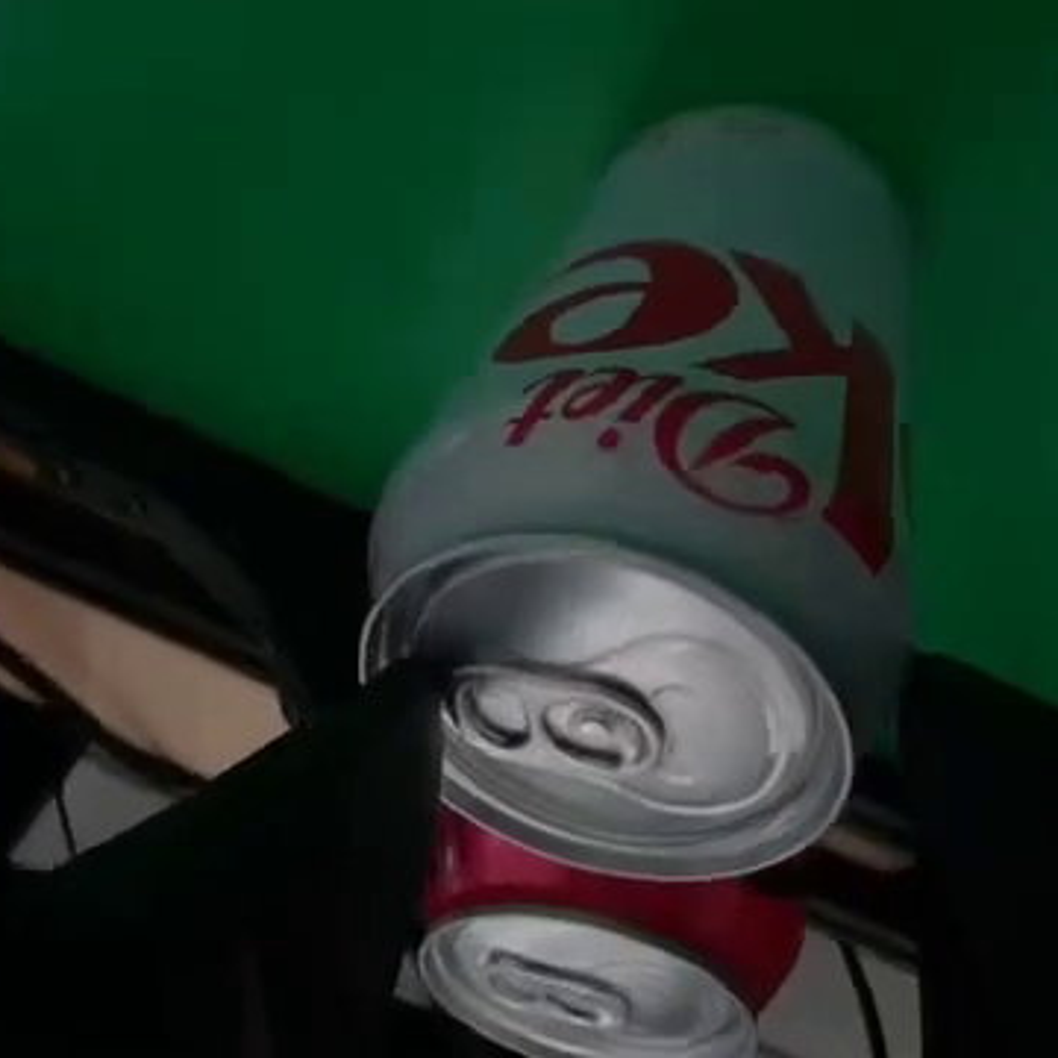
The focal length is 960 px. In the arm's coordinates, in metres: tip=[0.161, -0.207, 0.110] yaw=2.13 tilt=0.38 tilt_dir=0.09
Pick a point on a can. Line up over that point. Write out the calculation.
Can: at (639, 542)
Where the gripper would land: (665, 704)
Gap right in the picture ≈ -0.003 m
Gap up in the picture ≈ 0.025 m
Picture right, in the arm's axes = (cos(yaw), sin(yaw)) = (cos(2.13), sin(2.13)) = (-0.531, 0.848)
Picture up, in the arm's axes = (-sin(yaw), cos(yaw)) = (-0.848, -0.531)
Move = gap right × picture right + gap up × picture up = -0.003 × (-0.531, 0.848) + 0.025 × (-0.848, -0.531) = (-0.020, -0.016) m
Target = tip + move = (0.161, -0.207) + (-0.020, -0.016) = (0.141, -0.223) m
Length of the move = √((-0.020)² + (-0.016)²) = 0.026 m
Already lined up (within 0.02 m)? 0.026 ≥ 0.02, so no
